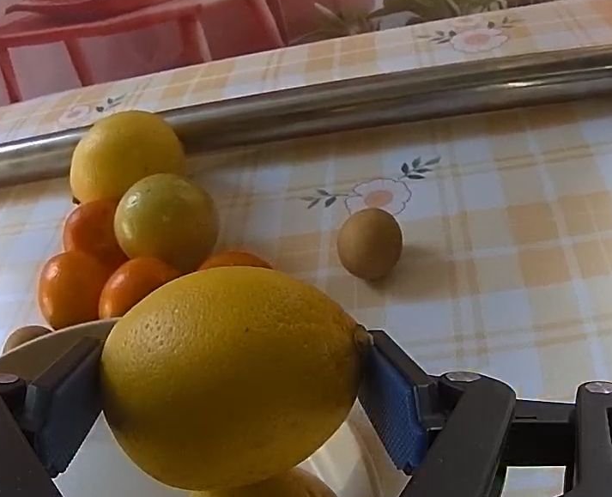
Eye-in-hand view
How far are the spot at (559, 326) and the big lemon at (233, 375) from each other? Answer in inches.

6.1

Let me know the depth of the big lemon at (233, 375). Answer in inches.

4.4

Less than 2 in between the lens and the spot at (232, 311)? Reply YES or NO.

NO

